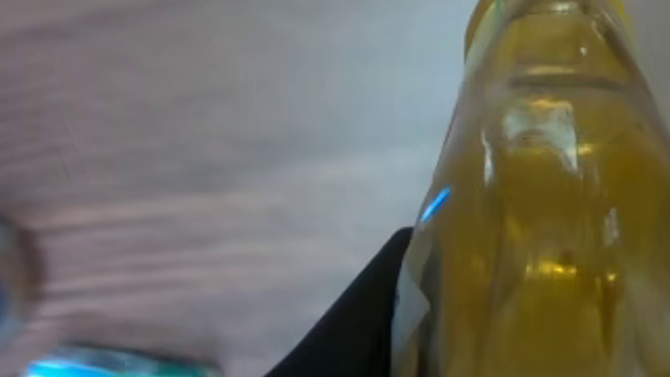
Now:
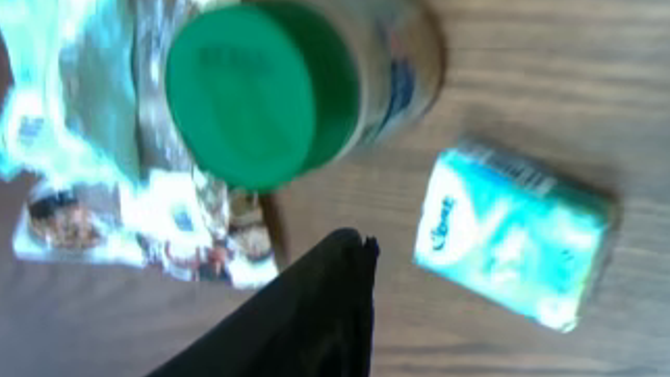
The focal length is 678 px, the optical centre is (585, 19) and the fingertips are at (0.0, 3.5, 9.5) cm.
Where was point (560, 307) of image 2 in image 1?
out of view
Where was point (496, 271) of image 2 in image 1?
out of view
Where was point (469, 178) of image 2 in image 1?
out of view
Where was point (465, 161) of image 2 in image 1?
[58, 368]
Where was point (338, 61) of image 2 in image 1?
out of view
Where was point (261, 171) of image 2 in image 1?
out of view
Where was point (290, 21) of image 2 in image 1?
out of view
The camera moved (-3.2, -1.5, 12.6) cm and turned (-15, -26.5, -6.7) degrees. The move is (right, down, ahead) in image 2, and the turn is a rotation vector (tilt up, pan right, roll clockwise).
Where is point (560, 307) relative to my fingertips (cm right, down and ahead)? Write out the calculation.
Same point in image 1: out of view, so can't triangulate
Depth ≈ 26.4 cm
Right of the camera = (x − centre x) × depth ÷ focal length = (560 − 585) × 26.4 ÷ 678 = -1.0 cm
Down from the camera = (y − centre y) × depth ÷ focal length = (307 − 19) × 26.4 ÷ 678 = 11.2 cm
Offset = (right, down, depth) − fingertips = (-1.0, 11.2, 26.4) − (0.0, 3.5, 9.5) = (-1.0, 7.7, 16.9) cm
Between the fingers? no
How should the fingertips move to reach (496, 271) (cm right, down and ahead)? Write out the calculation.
Same point in image 1: out of view, so can't triangulate
Depth ≈ 27.1 cm
Right of the camera = (x − centre x) × depth ÷ focal length = (496 − 585) × 27.1 ÷ 678 = -3.6 cm
Down from the camera = (y − centre y) × depth ÷ focal length = (271 − 19) × 27.1 ÷ 678 = 10.1 cm
Offset = (right, down, depth) − fingertips = (-3.6, 10.1, 27.1) − (0.0, 3.5, 9.5) = (-3.6, 6.6, 17.6) cm
Between the fingers? no
